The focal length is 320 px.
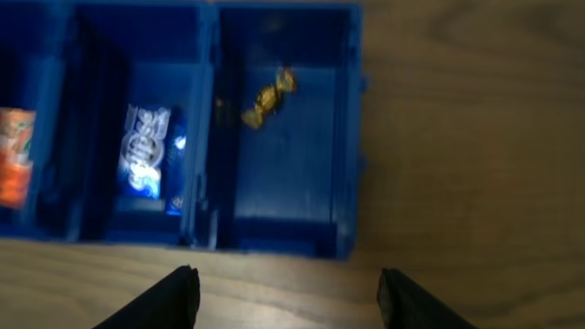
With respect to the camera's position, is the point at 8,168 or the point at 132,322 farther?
the point at 8,168

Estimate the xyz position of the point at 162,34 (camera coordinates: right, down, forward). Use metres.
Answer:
(-0.100, -0.099, 0.247)

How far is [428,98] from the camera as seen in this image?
283 millimetres

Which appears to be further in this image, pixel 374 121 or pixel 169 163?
pixel 374 121

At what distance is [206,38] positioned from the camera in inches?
8.21

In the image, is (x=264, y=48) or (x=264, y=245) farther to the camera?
(x=264, y=48)

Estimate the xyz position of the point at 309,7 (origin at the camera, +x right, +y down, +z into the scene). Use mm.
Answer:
(11, -103, 212)

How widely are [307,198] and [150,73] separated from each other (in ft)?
0.584

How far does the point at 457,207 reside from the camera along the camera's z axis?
0.877 ft

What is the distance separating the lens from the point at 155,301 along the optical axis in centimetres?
7.3

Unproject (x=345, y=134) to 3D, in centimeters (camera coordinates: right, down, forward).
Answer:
(3.3, -1.9, 19.9)

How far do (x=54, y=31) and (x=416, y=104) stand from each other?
0.277 m

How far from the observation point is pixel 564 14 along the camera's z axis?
294mm

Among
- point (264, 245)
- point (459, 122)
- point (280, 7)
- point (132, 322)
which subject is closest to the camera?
point (132, 322)

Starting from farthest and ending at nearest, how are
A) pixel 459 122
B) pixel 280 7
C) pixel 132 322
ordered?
pixel 459 122 → pixel 280 7 → pixel 132 322

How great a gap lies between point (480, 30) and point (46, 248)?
42.5cm

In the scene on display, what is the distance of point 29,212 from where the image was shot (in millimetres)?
192

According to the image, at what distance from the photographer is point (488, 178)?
0.271m

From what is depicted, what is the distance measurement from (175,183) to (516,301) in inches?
11.43

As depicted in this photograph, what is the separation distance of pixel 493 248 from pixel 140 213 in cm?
29.0

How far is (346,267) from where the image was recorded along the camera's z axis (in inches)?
10.26

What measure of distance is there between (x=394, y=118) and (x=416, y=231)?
0.098 meters

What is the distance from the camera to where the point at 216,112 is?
21.2 centimetres
